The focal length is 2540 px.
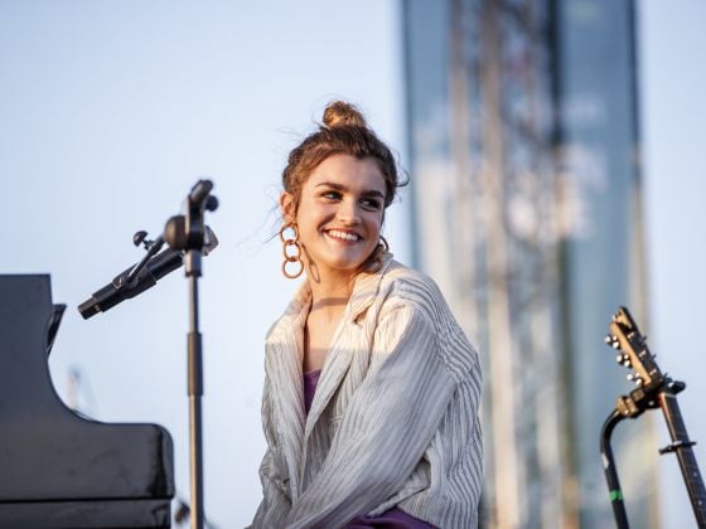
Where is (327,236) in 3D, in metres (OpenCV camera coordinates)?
(-0.06, -0.07, 6.26)

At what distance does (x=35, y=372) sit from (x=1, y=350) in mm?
77

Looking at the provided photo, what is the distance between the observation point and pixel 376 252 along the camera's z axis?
6.42 meters

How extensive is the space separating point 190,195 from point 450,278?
22.5 feet

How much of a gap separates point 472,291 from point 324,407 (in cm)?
570

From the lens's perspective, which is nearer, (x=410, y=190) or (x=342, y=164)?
(x=342, y=164)

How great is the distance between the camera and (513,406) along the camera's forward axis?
1150cm

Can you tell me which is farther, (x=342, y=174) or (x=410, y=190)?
(x=410, y=190)

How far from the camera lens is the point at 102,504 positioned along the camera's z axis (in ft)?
14.6

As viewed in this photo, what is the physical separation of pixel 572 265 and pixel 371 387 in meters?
5.83

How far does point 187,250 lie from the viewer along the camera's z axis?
482 centimetres

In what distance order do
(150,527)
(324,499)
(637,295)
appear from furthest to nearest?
(637,295), (324,499), (150,527)

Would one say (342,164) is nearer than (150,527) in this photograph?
No

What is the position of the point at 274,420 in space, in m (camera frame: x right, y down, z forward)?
(-0.20, 0.39, 6.35)

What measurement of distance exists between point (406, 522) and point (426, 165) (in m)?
6.11

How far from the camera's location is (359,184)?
6.25 meters

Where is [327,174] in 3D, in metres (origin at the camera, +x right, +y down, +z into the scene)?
(-0.06, -0.22, 6.32)

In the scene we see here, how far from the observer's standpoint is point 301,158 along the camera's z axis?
6554mm

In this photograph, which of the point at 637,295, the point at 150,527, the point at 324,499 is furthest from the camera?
the point at 637,295

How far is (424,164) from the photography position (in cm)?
1149

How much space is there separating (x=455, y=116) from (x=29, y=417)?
285 inches

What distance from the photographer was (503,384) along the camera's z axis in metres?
11.5

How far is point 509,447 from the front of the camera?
11.5 meters
